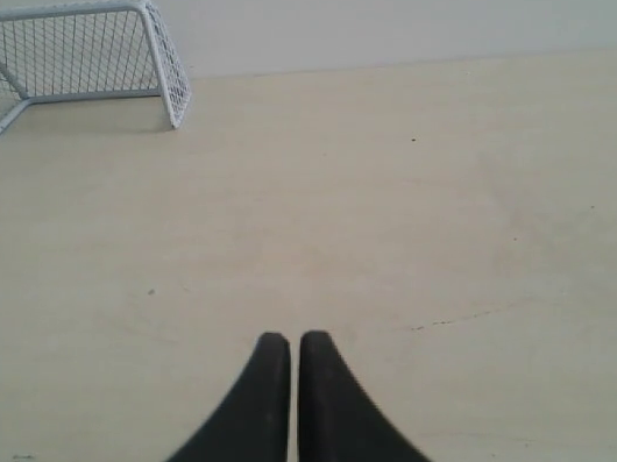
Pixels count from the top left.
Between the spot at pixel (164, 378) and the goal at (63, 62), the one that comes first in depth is the spot at pixel (164, 378).
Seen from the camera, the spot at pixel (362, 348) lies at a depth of 338 millimetres.
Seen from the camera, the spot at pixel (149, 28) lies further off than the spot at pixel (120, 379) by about 183 millimetres.
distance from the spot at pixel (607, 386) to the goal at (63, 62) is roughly 602 millimetres
